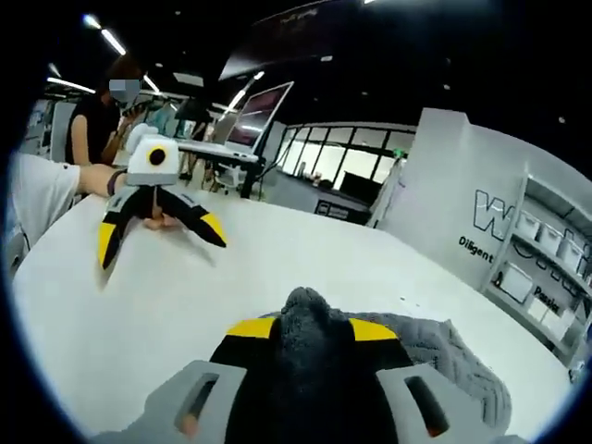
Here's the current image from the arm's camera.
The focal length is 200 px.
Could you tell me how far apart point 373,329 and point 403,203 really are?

108.0 inches

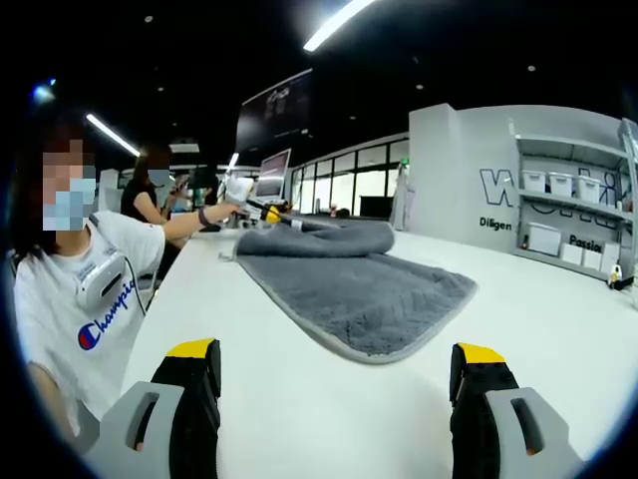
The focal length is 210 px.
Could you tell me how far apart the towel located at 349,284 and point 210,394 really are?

9.3 inches

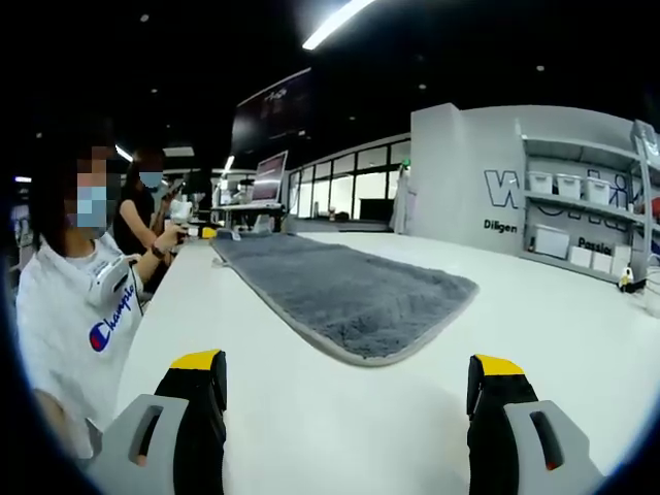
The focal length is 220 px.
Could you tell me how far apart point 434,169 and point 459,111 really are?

40.2 inches

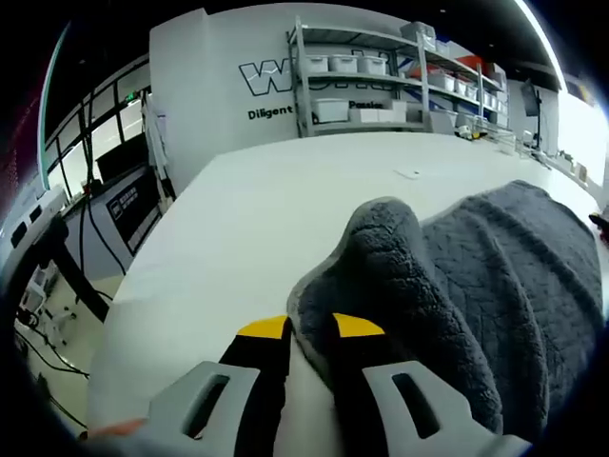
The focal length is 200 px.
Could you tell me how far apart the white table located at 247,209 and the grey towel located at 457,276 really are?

10.5 inches

